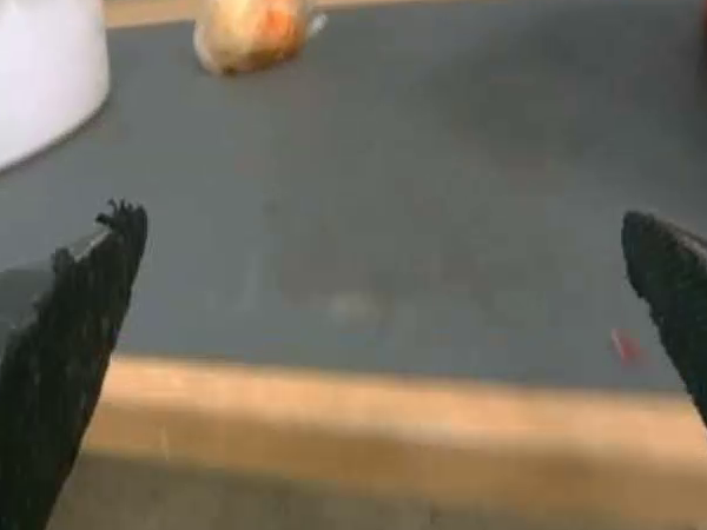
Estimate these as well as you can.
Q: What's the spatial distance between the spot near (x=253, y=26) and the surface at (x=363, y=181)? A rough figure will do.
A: 18 centimetres
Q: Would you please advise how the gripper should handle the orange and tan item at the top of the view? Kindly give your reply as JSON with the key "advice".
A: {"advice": "Please approach it slowly and grip it gently around its sides, as its material and firmness are unclear."}
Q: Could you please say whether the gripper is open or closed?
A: The gripper is open, with its two fingers spread apart.
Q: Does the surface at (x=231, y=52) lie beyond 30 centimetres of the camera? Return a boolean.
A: true
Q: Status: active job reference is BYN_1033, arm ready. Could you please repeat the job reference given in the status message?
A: The job reference is BYN_1033.
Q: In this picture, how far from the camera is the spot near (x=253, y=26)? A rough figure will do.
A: 44 centimetres
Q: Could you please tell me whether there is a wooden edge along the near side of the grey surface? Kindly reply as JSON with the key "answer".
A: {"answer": "yes"}
